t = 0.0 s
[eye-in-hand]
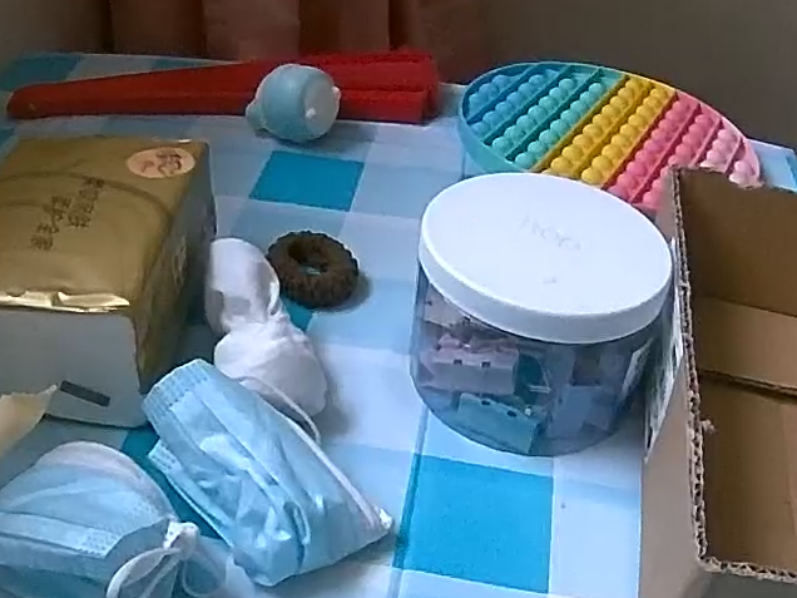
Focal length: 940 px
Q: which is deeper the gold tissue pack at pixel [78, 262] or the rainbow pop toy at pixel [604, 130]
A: The rainbow pop toy.
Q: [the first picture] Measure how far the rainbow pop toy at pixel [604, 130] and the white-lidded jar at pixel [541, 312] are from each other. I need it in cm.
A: 28.5cm.
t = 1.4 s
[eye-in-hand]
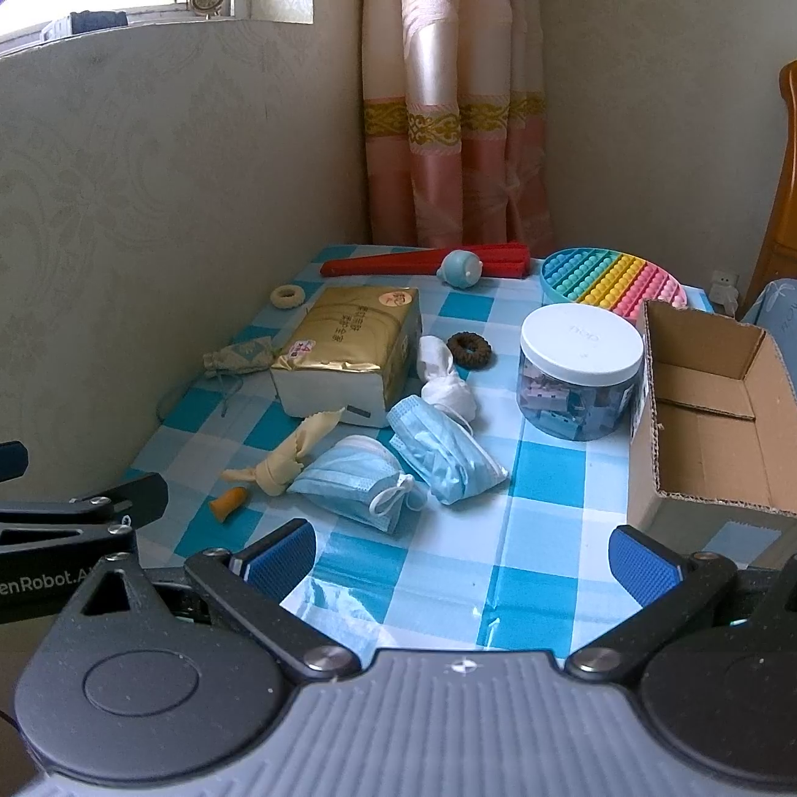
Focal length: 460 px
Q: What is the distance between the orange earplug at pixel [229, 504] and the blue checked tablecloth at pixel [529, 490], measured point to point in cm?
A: 21.4cm.
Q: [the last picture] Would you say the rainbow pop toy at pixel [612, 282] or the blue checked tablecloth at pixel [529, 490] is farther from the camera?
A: The rainbow pop toy.
